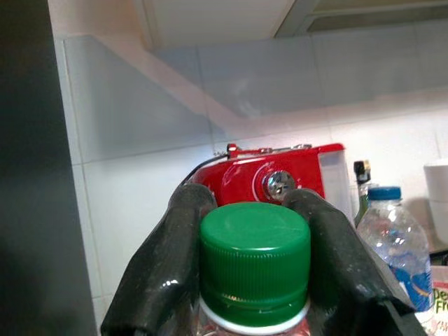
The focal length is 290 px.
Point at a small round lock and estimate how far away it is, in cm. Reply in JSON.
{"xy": [277, 183], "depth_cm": 42.8}
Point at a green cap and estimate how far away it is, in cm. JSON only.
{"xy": [255, 248], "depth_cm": 6.0}
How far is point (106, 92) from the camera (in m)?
0.630
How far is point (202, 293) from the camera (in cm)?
6.8
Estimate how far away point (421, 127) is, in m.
0.759
